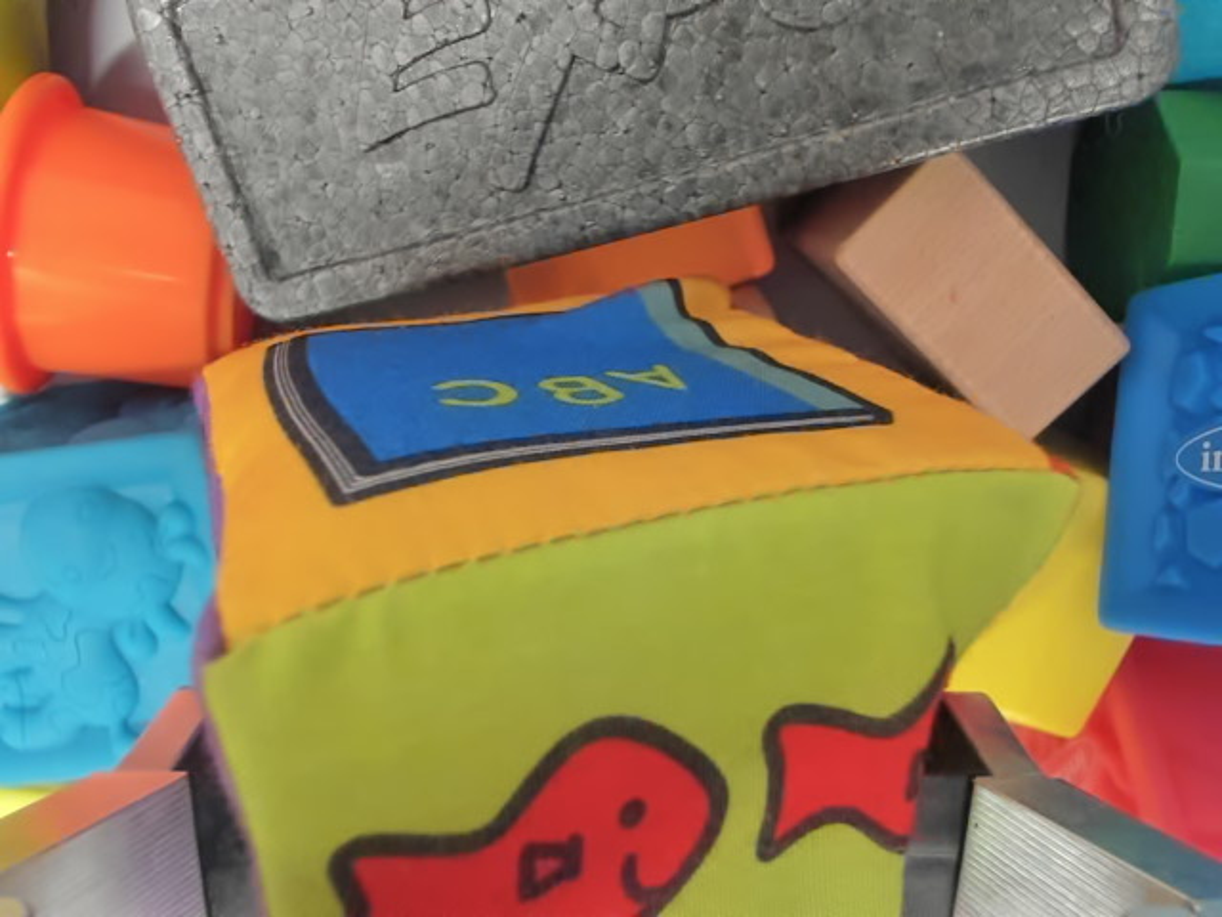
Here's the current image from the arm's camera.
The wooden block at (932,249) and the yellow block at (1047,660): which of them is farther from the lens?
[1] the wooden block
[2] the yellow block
[2] the yellow block
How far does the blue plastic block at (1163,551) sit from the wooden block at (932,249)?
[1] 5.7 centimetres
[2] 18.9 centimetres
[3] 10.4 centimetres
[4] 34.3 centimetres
[1] 5.7 centimetres
